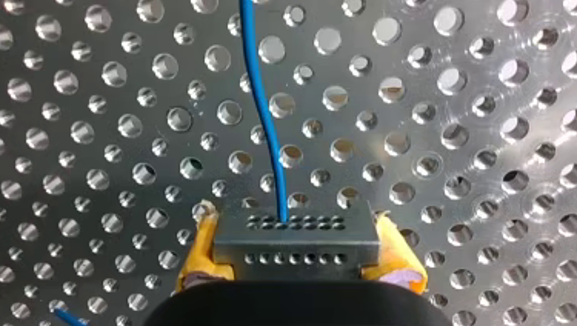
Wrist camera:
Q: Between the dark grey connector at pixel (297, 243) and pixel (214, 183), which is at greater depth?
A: Pixel (214, 183)
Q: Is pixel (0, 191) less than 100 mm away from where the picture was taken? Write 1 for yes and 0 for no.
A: 0
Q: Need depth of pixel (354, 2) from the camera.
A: Roughly 158 mm
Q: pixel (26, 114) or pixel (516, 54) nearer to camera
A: Pixel (516, 54)
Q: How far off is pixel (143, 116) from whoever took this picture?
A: Roughly 178 mm
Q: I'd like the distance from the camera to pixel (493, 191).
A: Roughly 173 mm
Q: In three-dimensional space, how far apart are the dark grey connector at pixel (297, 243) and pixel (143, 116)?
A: Roughly 96 mm
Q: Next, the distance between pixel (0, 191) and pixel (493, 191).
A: Roughly 200 mm
